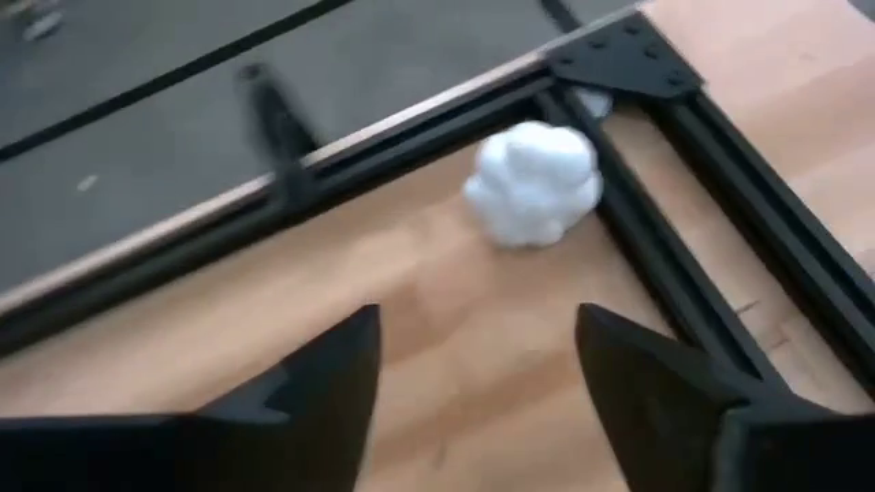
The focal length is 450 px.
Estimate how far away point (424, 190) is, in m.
0.251
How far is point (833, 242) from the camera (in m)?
0.191
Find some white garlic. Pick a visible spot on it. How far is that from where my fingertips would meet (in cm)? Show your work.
Where the fingertips would meet: pixel (489, 322), depth ≈ 10.9 cm
White garlic: pixel (532, 185), depth ≈ 19.4 cm
Forward = object depth − fingertip depth = 19.4 − 10.9 = 8.5 cm
Right of the fingertips ≈ 2.7 cm
Down from the fingertips ≈ -4.5 cm
Distance = √(forward² + right² + down²) = √(8.5² + 2.7² + (-4.5)²) = 10.0 cm
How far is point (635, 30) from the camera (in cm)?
24.2
